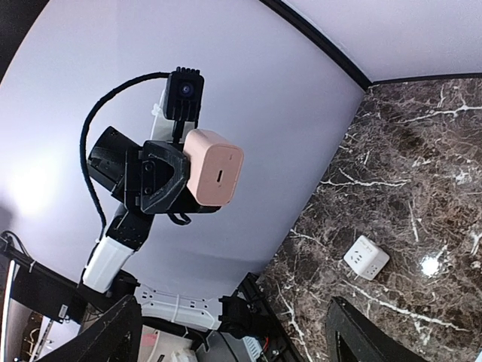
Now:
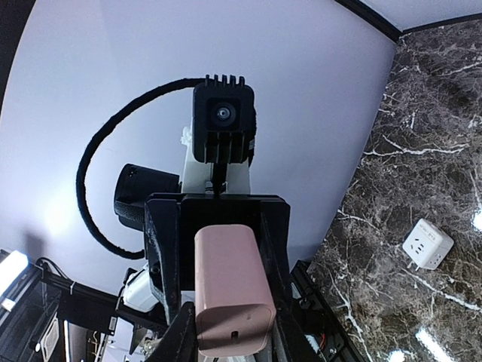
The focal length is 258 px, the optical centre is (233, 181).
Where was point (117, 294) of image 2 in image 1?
[77, 280]
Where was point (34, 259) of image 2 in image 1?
[0, 230]
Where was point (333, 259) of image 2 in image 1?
[281, 272]
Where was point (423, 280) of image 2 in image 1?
[361, 289]
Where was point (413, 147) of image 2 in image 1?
[364, 180]
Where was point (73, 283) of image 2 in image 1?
[33, 261]
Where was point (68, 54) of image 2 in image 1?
[79, 44]
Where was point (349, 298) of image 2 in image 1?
[294, 305]
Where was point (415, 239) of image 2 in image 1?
[355, 251]
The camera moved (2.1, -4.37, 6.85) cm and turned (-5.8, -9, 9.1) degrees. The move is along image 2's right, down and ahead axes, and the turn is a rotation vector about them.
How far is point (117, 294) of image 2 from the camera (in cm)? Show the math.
Same point in image 1: (77, 280)
Lens distortion: too large to triangulate
Depth ≈ 65.7 cm
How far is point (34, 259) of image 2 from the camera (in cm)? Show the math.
Same point in image 1: (0, 230)
Lens distortion: too large to triangulate
Depth ≈ 58.8 cm
